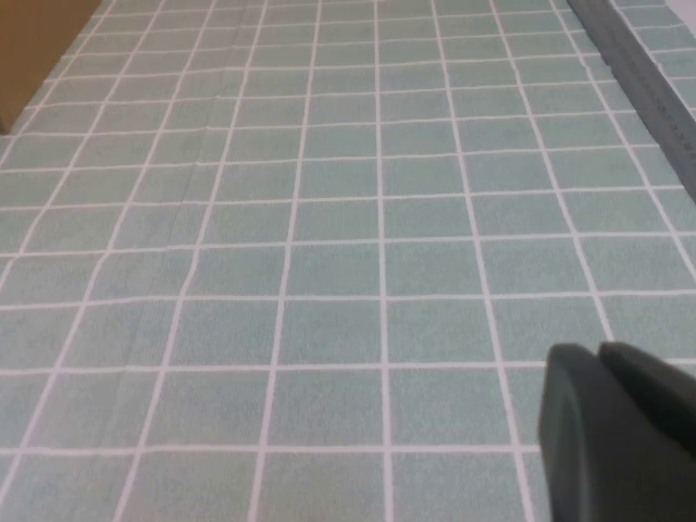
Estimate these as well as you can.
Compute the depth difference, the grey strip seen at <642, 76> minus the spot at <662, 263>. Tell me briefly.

Estimated 138 mm.

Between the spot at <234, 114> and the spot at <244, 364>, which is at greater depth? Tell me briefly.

That would be the spot at <234, 114>.

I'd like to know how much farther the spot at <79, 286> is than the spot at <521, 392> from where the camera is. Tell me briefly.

I'd say 64 mm.

